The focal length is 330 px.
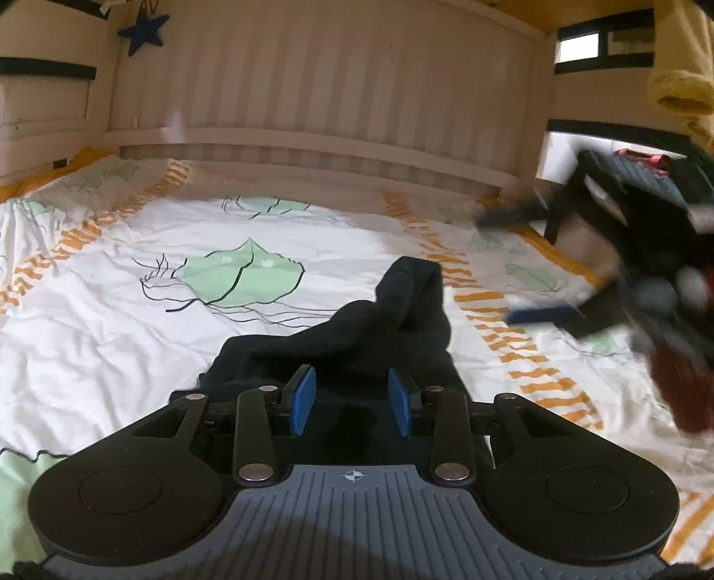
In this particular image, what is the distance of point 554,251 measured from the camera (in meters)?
0.902

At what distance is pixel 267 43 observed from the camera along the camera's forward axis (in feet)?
3.174

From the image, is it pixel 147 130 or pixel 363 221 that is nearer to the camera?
pixel 363 221

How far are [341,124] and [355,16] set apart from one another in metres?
0.480

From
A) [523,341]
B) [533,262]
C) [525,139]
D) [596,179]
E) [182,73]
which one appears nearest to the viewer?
[596,179]

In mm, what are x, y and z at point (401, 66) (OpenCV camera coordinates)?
(189, -902, 1060)

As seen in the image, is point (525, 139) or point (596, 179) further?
point (525, 139)

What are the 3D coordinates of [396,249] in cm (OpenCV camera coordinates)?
(9.7, -10.7, 72.8)

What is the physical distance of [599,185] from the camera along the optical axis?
12.0cm

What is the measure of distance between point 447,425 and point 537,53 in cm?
164.1

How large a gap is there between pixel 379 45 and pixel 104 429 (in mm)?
1390

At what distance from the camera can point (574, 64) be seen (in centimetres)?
80.7

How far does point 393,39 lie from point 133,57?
1.092 metres

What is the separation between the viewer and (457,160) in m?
1.218

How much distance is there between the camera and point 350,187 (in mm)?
1164

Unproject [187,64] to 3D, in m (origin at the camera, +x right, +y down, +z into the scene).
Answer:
(-0.661, -0.927, 0.954)

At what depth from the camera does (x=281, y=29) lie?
944mm

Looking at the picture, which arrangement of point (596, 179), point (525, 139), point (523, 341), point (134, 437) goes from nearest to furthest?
point (134, 437), point (596, 179), point (523, 341), point (525, 139)

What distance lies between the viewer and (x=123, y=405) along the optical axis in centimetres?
23.4

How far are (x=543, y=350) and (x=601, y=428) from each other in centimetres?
17.0

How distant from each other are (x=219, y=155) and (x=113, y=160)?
441mm

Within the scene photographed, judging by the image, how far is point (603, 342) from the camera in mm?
459

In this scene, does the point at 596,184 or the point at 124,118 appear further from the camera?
the point at 124,118
